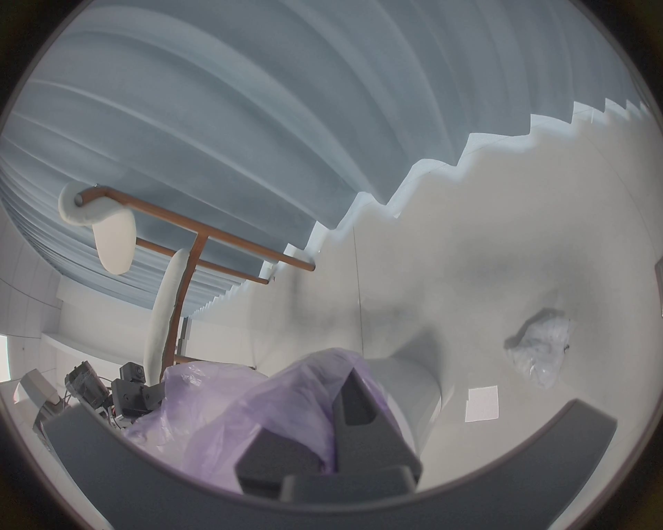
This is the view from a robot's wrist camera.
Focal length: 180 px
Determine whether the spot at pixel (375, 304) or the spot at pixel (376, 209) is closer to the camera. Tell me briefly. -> Going with the spot at pixel (375, 304).
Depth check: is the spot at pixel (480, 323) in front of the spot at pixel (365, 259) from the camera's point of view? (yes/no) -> yes
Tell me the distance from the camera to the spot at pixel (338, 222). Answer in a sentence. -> I'd say 23 inches.
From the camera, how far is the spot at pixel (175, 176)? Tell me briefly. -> About 14 inches from the camera.
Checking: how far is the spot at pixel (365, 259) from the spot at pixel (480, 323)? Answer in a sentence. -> The distance is about 13 inches.
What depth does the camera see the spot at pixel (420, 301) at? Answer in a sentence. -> It's roughly 14 inches from the lens.
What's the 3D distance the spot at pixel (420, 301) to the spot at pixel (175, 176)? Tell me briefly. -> Straight line: 27 inches.
